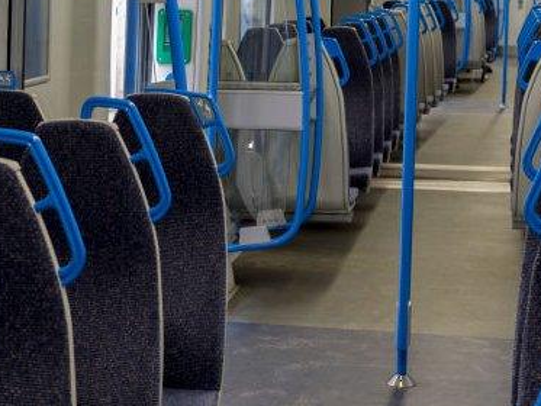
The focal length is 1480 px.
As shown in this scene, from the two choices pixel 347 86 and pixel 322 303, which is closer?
pixel 322 303

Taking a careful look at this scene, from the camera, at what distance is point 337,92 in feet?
26.9

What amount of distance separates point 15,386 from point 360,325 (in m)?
4.06

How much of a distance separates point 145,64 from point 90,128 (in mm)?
3488

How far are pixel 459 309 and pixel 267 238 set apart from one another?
100cm

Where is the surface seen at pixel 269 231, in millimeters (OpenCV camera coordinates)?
(-9, 150, 7881)

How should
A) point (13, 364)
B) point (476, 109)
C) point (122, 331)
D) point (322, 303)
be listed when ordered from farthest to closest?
point (476, 109) > point (322, 303) > point (122, 331) > point (13, 364)

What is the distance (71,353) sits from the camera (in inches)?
101

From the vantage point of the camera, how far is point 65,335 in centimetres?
256

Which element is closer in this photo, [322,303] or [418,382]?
[418,382]

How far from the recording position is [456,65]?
20.0 m

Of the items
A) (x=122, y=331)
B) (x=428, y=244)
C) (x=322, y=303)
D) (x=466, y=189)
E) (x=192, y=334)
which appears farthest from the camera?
(x=466, y=189)

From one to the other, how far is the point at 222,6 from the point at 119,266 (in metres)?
4.35

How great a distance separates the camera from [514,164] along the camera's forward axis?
31.2 ft

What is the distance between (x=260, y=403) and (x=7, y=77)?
152cm

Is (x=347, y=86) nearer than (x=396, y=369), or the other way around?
(x=396, y=369)

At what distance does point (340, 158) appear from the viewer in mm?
8343

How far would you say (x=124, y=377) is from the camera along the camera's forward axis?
10.8ft

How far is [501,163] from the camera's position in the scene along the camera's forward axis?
12254mm

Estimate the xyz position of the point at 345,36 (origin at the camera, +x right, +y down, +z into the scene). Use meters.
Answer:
(0.46, -1.03, 9.26)

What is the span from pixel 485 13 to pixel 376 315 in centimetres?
1831

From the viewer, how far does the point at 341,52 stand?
879cm

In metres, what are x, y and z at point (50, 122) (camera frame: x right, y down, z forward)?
(-0.50, -0.18, 3.33)
